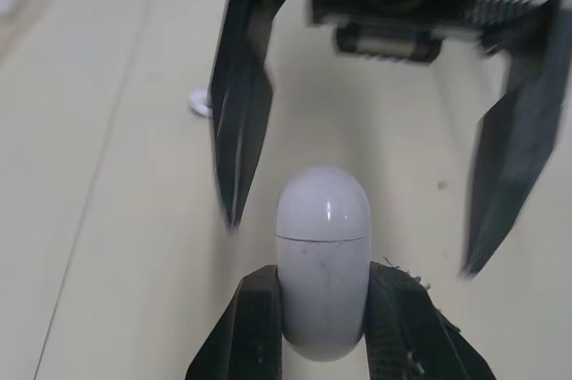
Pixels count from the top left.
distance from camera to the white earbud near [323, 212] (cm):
8.0
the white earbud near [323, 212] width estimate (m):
0.019
